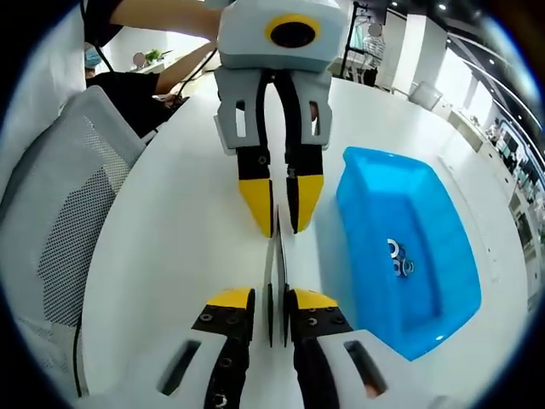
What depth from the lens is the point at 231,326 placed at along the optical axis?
0.063 meters

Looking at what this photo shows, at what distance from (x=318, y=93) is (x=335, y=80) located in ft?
1.820

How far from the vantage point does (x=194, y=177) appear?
7.30 inches

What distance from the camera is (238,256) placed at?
0.451 ft

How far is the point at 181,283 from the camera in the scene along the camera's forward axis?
121mm

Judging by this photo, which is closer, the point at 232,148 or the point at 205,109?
the point at 232,148

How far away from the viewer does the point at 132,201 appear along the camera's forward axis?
0.536 feet

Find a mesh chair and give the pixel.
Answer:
(60,214)

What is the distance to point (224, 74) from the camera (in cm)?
9.3

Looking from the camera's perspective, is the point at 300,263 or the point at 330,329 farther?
the point at 300,263

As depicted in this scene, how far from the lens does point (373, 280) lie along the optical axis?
0.324ft

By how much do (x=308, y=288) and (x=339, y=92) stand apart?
19.16 inches

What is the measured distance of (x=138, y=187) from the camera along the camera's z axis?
0.175 metres

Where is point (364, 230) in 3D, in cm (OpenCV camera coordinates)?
(6.5, 1.6, 11.8)

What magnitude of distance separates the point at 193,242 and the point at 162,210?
0.183ft

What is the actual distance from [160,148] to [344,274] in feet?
0.924

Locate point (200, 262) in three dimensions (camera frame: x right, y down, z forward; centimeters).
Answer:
(-5.9, 4.3, 13.3)

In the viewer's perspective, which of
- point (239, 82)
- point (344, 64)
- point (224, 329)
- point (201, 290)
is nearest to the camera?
point (224, 329)
